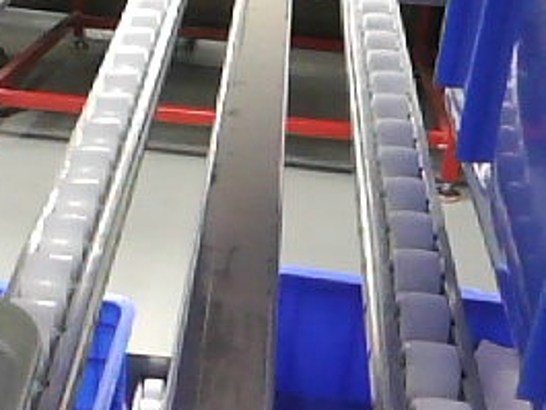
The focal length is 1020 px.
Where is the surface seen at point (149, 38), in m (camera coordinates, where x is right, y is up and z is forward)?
(-0.090, 0.121, 0.735)

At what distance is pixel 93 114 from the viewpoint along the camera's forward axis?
624mm

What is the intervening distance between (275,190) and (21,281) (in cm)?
12.8

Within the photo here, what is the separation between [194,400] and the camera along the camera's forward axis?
387 millimetres

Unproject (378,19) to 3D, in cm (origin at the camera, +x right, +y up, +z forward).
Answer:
(7.9, 14.2, 79.2)

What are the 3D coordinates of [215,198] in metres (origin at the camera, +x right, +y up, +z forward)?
(-0.027, 0.003, 0.477)

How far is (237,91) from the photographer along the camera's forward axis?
575mm

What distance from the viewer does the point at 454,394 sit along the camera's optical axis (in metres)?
0.432

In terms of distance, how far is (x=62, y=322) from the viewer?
1.478ft

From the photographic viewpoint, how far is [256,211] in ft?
1.562

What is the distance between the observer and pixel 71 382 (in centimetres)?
42.4

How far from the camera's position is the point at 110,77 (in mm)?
670

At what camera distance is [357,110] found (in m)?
0.685
